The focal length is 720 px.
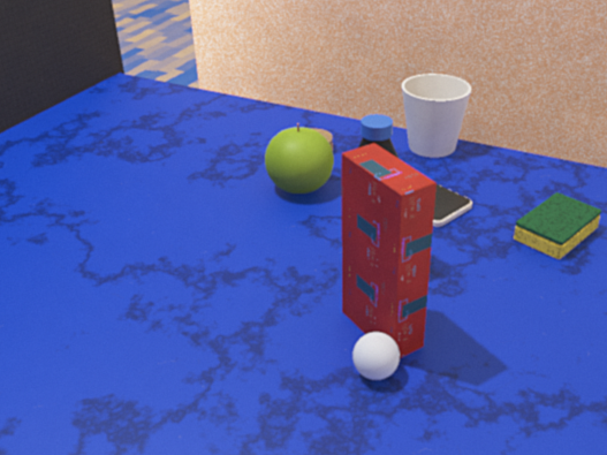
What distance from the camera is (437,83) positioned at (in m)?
0.972

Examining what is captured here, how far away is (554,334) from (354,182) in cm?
24.3

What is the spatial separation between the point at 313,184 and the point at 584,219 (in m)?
0.311

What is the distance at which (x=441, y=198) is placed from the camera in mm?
848

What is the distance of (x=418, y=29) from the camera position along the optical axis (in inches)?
47.17

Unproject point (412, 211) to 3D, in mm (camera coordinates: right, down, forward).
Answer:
(85, -13, 555)

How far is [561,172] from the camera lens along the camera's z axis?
0.910 metres

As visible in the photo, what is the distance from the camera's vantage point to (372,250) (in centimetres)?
60.5

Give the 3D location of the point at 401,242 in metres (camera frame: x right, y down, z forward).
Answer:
(0.077, 0.012, 0.565)

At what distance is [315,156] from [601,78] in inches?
21.41

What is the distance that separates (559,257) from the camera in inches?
29.48

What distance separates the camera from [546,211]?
787 mm

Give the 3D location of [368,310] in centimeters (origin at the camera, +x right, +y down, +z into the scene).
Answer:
(5.8, 7.5, 64.6)

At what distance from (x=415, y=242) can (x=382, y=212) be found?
0.036m

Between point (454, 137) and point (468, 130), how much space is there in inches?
12.70

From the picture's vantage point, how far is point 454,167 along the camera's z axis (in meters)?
0.928

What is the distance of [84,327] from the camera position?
69.1 cm

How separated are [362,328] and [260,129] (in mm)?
453
